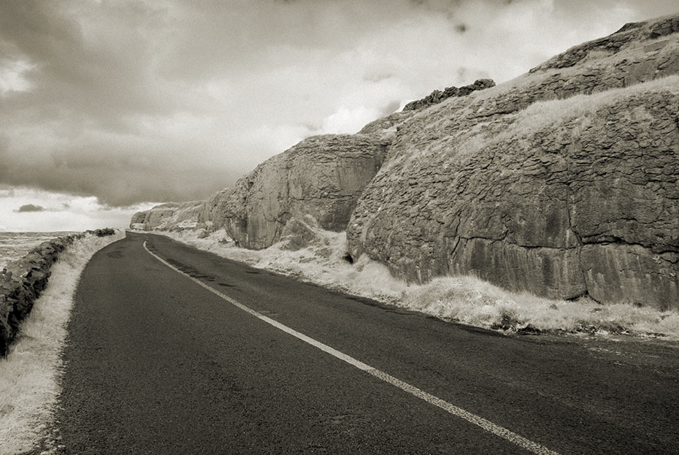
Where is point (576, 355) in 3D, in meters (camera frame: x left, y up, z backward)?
(-3.99, -2.15, -5.87)

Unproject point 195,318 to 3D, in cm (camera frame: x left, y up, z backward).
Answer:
(316, -200, -764)

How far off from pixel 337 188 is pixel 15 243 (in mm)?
32829

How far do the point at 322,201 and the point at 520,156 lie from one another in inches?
558

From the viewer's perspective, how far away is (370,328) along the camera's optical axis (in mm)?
7340

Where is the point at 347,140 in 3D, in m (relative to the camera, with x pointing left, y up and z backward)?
(-0.62, 6.37, -25.55)

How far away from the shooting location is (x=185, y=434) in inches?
133

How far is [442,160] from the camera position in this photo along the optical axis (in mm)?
16219

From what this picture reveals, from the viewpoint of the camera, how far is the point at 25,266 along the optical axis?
1006 centimetres

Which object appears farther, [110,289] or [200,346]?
[110,289]

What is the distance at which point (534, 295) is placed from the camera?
980 cm

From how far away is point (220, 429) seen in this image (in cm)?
345

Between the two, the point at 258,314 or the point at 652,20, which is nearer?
the point at 258,314

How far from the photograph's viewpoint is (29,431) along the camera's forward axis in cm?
340

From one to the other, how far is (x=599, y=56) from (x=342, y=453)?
2198cm

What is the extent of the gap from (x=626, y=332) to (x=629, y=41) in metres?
17.1

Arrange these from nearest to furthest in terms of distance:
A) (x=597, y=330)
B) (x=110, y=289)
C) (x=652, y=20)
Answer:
(x=597, y=330)
(x=110, y=289)
(x=652, y=20)

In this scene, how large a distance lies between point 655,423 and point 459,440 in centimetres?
220

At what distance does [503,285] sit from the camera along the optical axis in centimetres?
1058

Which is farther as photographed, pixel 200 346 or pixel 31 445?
pixel 200 346

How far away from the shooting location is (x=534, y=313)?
8266 mm

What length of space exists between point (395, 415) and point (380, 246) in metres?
12.2

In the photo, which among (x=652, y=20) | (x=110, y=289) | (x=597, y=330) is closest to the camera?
(x=597, y=330)
